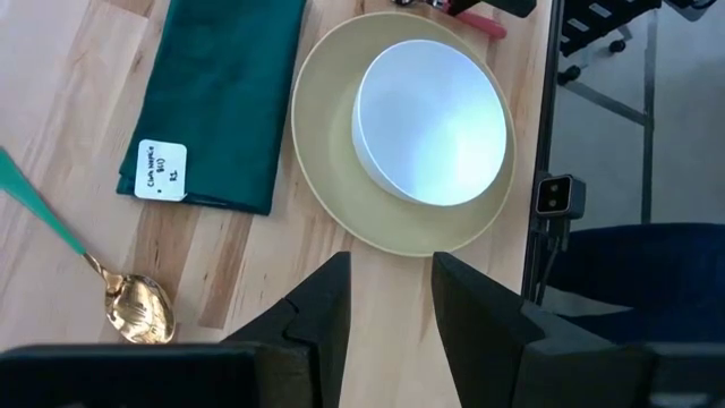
Compute the norm of the vector from the gold spoon at (x=135, y=306) to the small white tag at (x=158, y=170).
1) 17 centimetres
2) 11 centimetres
2
wondering how long the small white tag at (x=158, y=170) is
1) 1 centimetre
2) 3 centimetres
3) 5 centimetres
4) 2 centimetres
3
